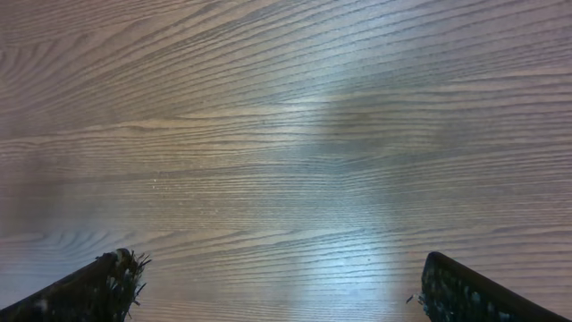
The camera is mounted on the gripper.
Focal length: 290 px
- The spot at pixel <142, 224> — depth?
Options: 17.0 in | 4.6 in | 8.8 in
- 17.0 in
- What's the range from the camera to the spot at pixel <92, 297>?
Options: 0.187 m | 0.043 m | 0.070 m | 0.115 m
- 0.070 m
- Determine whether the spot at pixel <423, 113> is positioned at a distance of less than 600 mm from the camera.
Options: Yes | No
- Yes
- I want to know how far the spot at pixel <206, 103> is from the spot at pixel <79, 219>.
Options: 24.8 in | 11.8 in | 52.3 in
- 11.8 in
